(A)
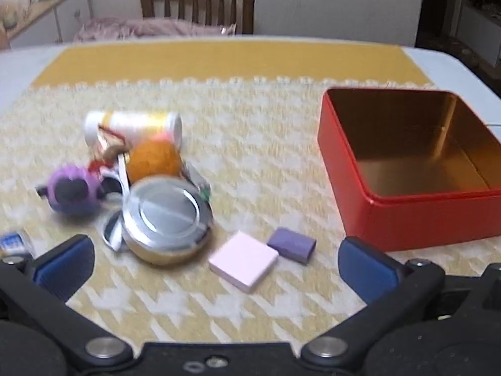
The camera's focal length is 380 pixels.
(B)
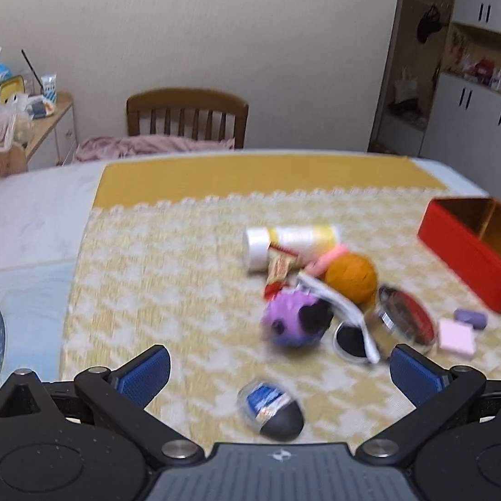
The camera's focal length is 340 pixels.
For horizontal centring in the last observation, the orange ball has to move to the left.
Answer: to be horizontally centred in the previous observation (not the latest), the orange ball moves right.
